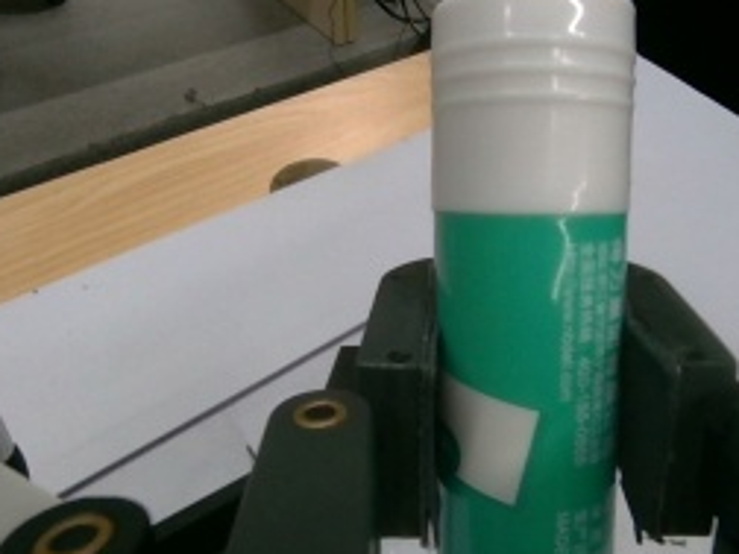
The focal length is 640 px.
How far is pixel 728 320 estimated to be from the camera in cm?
28.1

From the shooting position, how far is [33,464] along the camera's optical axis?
245 millimetres

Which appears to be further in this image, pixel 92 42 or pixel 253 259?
pixel 92 42

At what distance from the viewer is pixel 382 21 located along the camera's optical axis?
1684 mm

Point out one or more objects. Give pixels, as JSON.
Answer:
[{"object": "glue stick", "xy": [532, 364]}]

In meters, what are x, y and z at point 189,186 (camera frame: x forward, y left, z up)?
(0.377, 0.101, 0.052)

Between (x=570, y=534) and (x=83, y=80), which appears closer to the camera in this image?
(x=570, y=534)

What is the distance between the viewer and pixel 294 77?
1.518 meters

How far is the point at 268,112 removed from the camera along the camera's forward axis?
1.388 feet

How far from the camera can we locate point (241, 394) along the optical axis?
263mm

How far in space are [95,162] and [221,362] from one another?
1.174m

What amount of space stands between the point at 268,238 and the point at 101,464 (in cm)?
12.4

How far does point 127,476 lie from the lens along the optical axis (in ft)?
0.792

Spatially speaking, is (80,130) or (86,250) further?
(80,130)

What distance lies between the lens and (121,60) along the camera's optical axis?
5.087 feet

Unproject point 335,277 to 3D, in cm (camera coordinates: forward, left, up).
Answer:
(30.3, 1.5, 0.0)

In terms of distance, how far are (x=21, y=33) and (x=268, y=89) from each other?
626 mm
